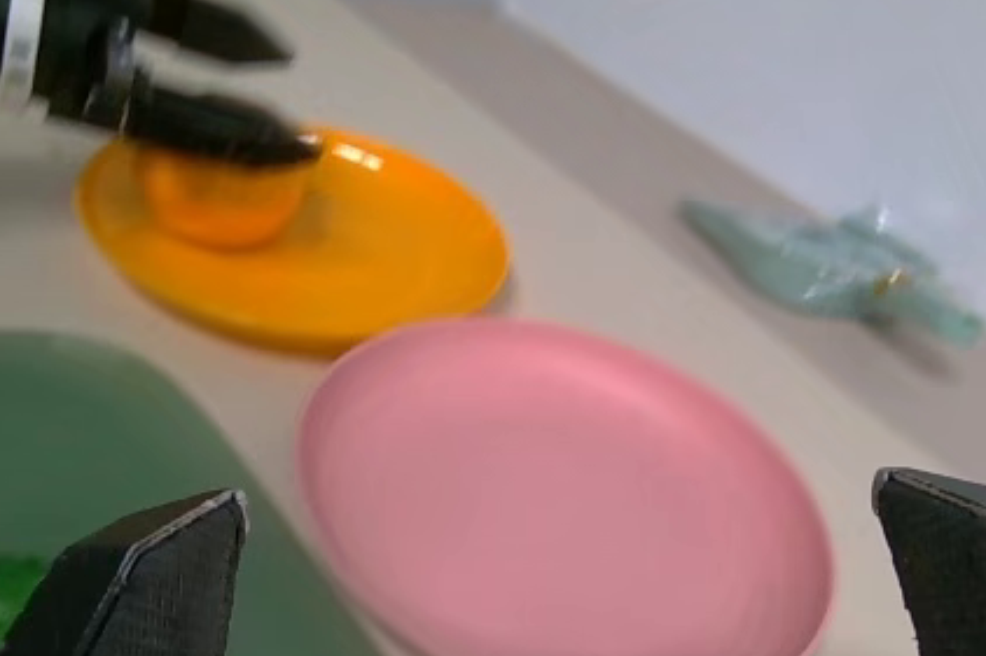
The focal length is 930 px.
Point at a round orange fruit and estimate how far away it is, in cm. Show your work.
Location: (223, 194)
Endpoints: (144, 196), (298, 209)
Span in pixels = sqrt((298 - 144)^2 + (209 - 196)^2) = 155 px
Actual span ≈ 6.9 cm
Depth = focal length * actual span / span in pixels = 930 * 6.9 / 155 = 41.4 cm
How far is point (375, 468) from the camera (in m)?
0.332
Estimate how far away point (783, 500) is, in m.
0.352
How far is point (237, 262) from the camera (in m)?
0.411
